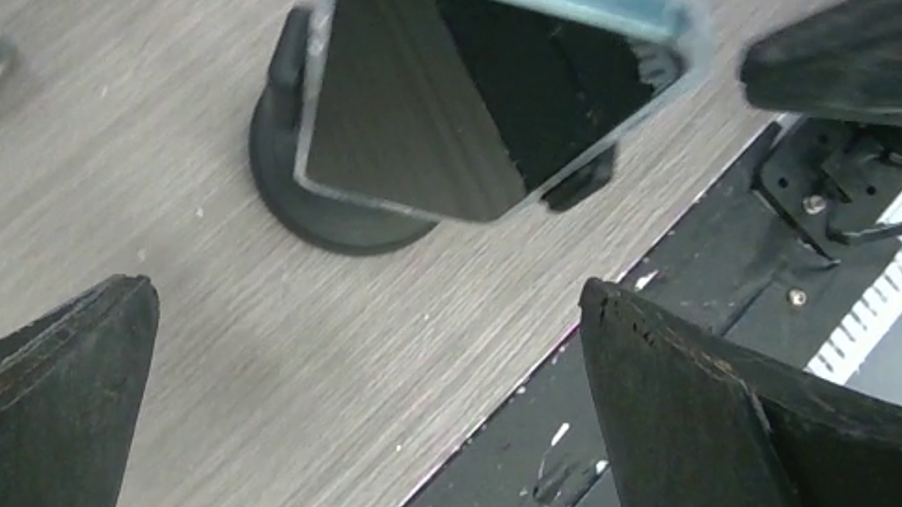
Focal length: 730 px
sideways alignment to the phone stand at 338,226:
0.7 inches to the left
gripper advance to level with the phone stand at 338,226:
5.5 inches
